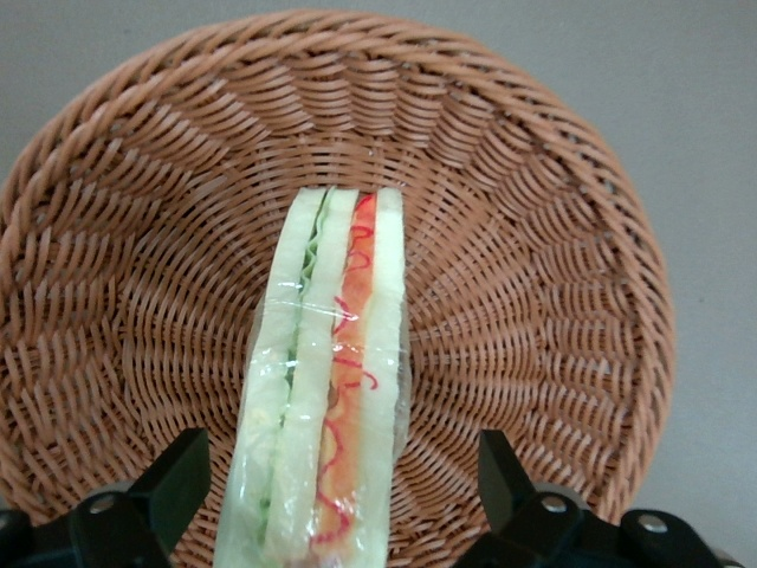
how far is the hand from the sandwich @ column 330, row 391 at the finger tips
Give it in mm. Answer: 27
